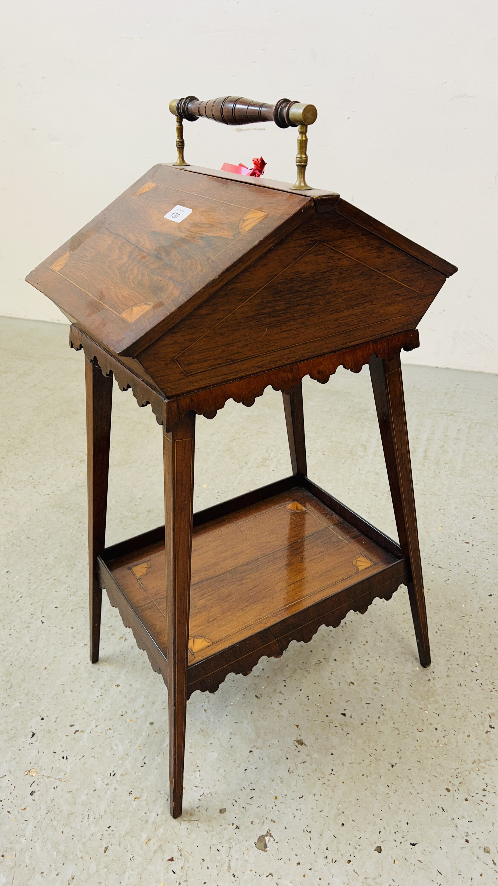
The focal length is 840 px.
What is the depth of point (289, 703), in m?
1.050
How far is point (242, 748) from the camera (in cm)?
100.0
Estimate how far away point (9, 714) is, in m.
1.043
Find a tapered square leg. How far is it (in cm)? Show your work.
Pixel: (177, 593)
Endpoints: (177, 816), (188, 412)
Span in pixels = sqrt((188 - 177)^2 + (816 - 412)^2) = 404 px
True span ≈ 39.3 cm
Distance from the camera = focal length * true span / span in pixels = 840 * 39.3 / 404 = 81.7 cm
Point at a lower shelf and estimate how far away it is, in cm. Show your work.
Pixel: (253, 581)
Endpoints: (123, 616), (394, 547)
Span in pixels = sqrt((394 - 123)^2 + (616 - 547)^2) = 280 px
True span ≈ 33.8 cm
Distance from the camera = focal length * true span / span in pixels = 840 * 33.8 / 280 = 101.4 cm
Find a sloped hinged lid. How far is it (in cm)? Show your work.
Pixel: (162, 253)
Endpoints: (56, 303), (308, 197)
Span in pixels = sqrt((308 - 56)^2 + (303 - 197)^2) = 273 px
True span ≈ 25.7 cm
Distance from the camera = focal length * true span / span in pixels = 840 * 25.7 / 273 = 79.1 cm
